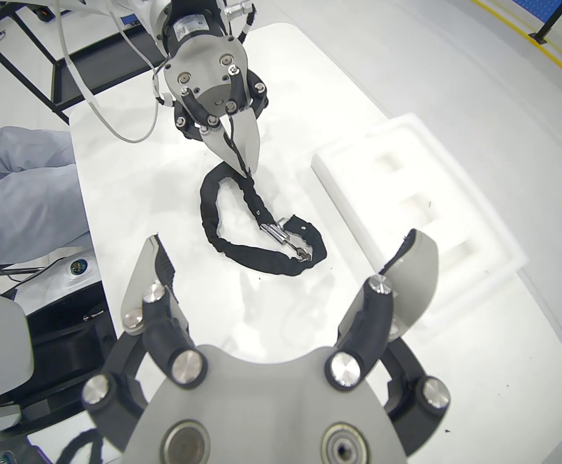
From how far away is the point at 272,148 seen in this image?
403 mm

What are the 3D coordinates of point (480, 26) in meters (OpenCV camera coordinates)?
(1.875, -1.772, 1.576)

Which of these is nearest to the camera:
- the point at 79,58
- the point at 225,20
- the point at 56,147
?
the point at 225,20

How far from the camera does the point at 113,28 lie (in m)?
1.660

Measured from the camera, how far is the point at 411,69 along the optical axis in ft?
4.413

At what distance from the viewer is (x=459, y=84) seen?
128.8 cm

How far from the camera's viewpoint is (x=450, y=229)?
1.012 feet

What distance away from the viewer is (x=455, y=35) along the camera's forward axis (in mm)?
1501

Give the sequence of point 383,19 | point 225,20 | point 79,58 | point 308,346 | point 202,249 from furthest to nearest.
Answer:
point 383,19, point 79,58, point 202,249, point 308,346, point 225,20

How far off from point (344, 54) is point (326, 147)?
5.172 feet

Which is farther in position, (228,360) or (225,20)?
(225,20)

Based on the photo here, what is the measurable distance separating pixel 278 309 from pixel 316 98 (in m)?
0.423

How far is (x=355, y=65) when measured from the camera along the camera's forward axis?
137.2 centimetres

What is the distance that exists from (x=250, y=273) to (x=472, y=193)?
1.247 ft

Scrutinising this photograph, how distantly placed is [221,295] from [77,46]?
262.3cm

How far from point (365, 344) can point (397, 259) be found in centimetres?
3.5

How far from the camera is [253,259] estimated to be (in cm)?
32.9

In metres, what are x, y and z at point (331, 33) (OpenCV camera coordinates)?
(0.446, -1.458, 1.515)

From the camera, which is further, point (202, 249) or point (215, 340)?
point (202, 249)

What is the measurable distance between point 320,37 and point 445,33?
3.509 feet

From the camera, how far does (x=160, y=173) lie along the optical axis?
0.395 meters

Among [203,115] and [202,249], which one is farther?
[202,249]

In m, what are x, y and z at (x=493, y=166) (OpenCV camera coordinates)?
(1.210, -0.314, 1.049)
